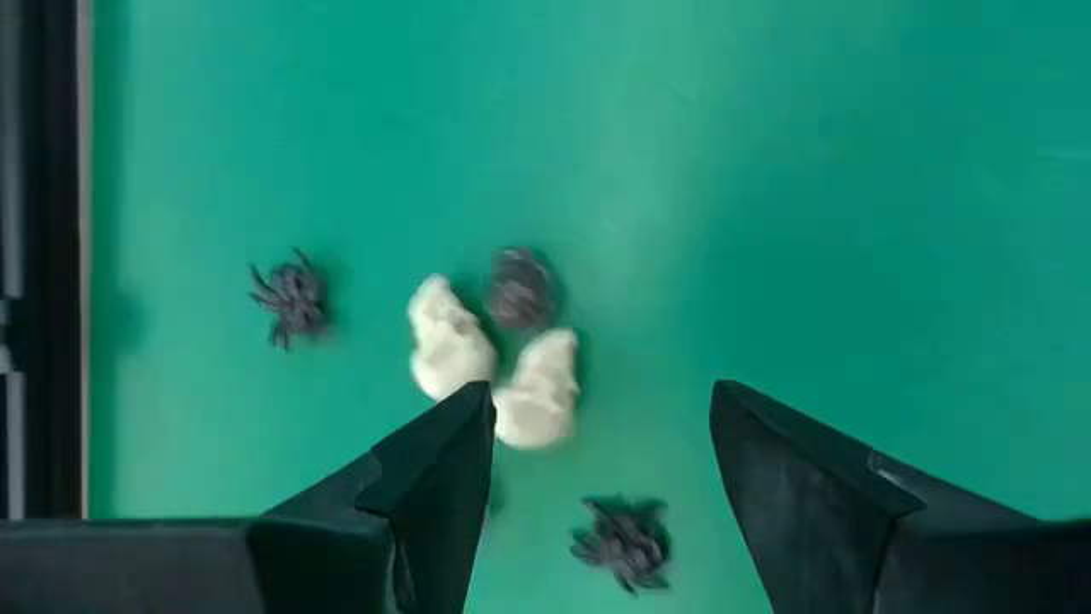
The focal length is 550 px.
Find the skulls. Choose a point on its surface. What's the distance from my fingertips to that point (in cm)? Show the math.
Where the fingertips would meet: pixel (601, 407), depth ~ 11.0 cm
Skulls: pixel (447, 345), depth ~ 13.4 cm
Forward = object depth - fingertip depth = 13.4 - 11.0 = 2.4 cm
Right of the fingertips ~ -3.5 cm
Down from the fingertips ~ -1.1 cm
Total distance = sqrt(forward**2 + right**2 + down**2) = sqrt(2.4**2 + (-3.5)**2 + (-1.1)**2) = 4.4 cm
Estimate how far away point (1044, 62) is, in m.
0.11
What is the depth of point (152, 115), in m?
0.17
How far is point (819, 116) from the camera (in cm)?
11.9
